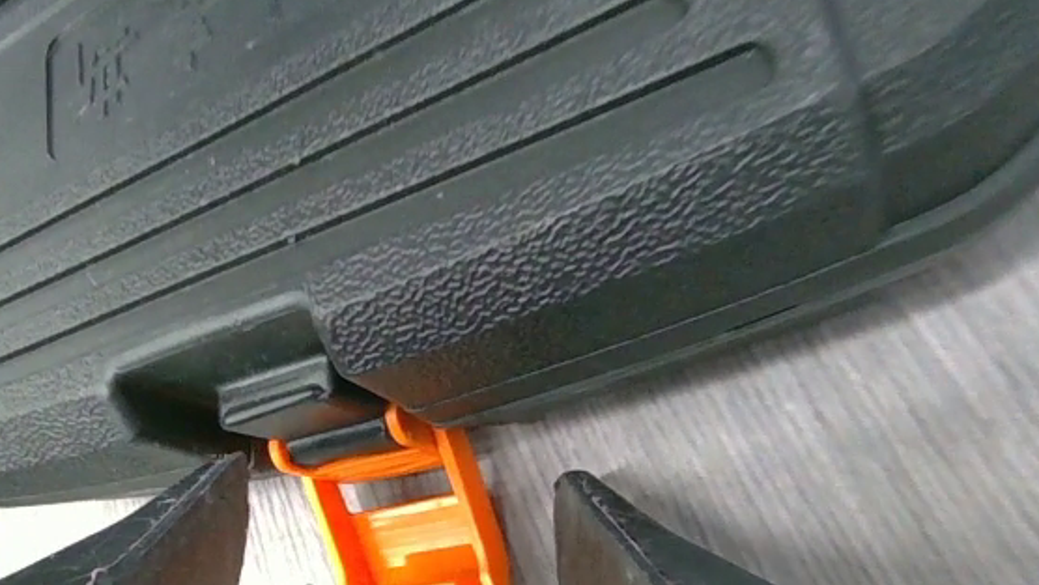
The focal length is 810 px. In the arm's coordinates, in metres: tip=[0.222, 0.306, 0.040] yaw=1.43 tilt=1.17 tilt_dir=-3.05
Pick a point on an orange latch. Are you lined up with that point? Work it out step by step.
Orange latch: pixel (417, 550)
Going straight down, the gripper lands at: (444, 491)
Error right in the image: about -0.008 m
Error up in the image: about -0.011 m
Image right, in the arm's axes = (cos(yaw), sin(yaw)) = (cos(1.43), sin(1.43)) = (0.140, 0.990)
Image up, in the arm's axes = (-sin(yaw), cos(yaw)) = (-0.990, 0.140)
Move = error right * image right + error up * image up = -0.008 * (0.140, 0.990) + (-0.011) * (-0.990, 0.140) = (0.010, -0.009) m
Target = tip + move = (0.222, 0.306) + (0.010, -0.009) = (0.232, 0.297) m
Distance to move = sqrt(0.010^2 + (-0.009)^2) = 0.013 m
Lined up (within 0.02 m)? 0.013 < 0.02, so yes
